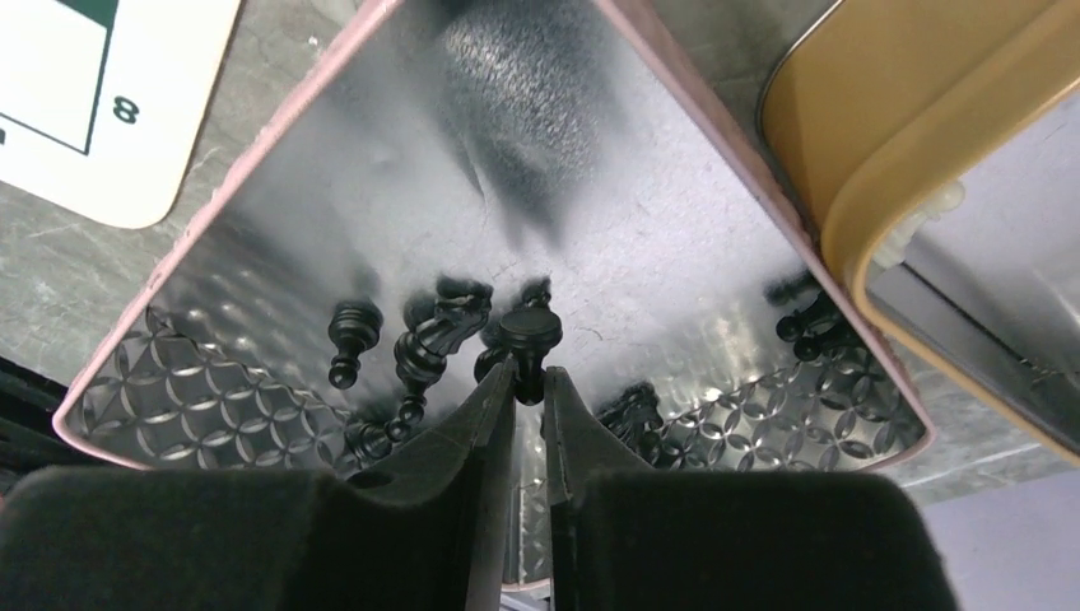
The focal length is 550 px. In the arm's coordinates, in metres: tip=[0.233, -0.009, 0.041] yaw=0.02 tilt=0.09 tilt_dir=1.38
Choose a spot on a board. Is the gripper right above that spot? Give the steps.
Board: at (110, 63)
Spot straight below the gripper: (530, 293)
Error right in the picture ≈ -0.091 m
Error up in the picture ≈ 0.071 m
Picture right, in the arm's axes = (cos(yaw), sin(yaw)) = (cos(0.02), sin(0.02)) = (1.000, 0.020)
Picture up, in the arm's axes = (-sin(yaw), cos(yaw)) = (-0.020, 1.000)
Move = error right × picture right + error up × picture up = -0.091 × (1.000, 0.020) + 0.071 × (-0.020, 1.000) = (-0.092, 0.069) m
New position = tip + move = (0.233, -0.009) + (-0.092, 0.069) = (0.141, 0.060) m
Length of the move = √((-0.092)² + 0.069²) = 0.115 m
Lined up (within 0.02 m)? 0.115 ≥ 0.02, so no
